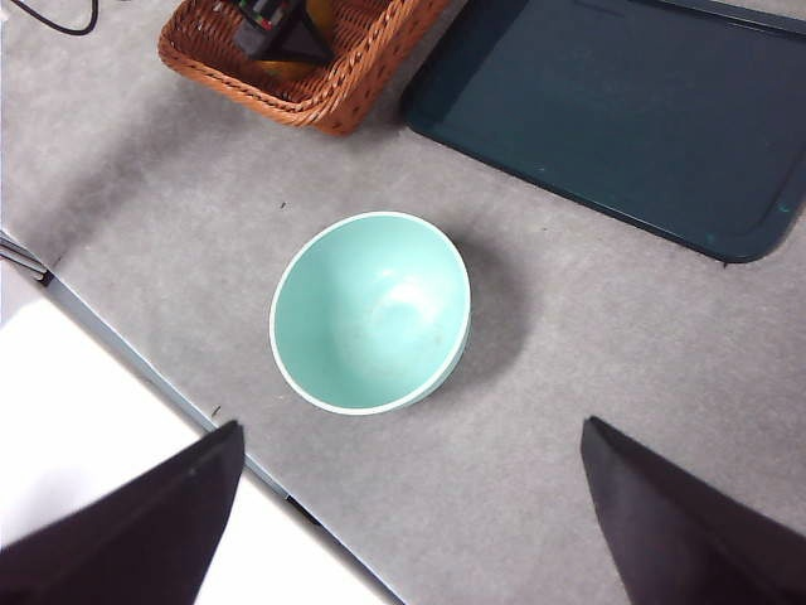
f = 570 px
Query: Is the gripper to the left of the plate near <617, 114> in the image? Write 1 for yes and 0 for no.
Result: 1
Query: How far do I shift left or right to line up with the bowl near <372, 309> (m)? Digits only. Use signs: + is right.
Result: -0.03
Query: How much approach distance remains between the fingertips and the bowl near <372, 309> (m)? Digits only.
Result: 0.24
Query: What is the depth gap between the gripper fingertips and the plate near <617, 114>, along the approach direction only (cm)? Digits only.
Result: 29
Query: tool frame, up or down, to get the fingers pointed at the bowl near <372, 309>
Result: down
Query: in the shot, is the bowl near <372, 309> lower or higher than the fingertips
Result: higher
